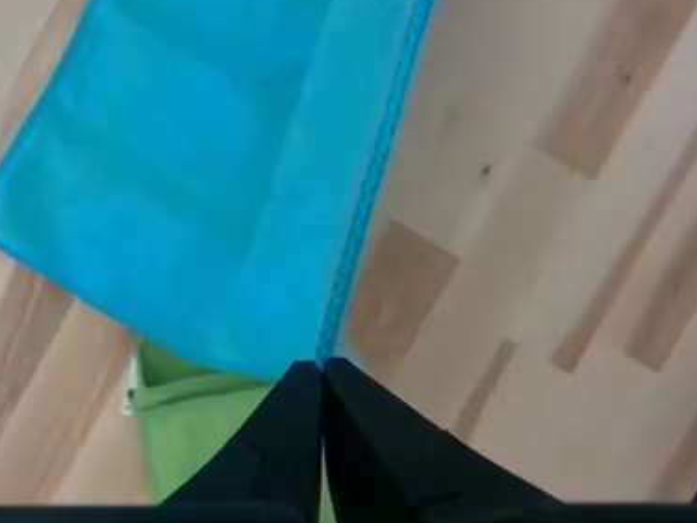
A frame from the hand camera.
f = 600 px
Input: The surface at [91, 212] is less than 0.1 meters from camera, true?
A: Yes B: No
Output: B: No
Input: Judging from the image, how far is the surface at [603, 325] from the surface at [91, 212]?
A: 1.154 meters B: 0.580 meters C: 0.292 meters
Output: C: 0.292 meters
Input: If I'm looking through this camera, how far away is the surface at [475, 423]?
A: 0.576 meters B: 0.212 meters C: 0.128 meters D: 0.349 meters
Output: D: 0.349 meters
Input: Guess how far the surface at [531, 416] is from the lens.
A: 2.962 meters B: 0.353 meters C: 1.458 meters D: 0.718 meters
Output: B: 0.353 meters
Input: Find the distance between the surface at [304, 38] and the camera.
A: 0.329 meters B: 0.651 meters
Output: A: 0.329 meters
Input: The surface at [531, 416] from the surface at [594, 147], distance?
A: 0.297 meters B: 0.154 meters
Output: B: 0.154 meters
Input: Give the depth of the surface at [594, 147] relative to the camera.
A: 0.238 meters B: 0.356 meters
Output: B: 0.356 meters
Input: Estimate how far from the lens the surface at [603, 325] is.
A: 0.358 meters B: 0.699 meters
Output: A: 0.358 meters
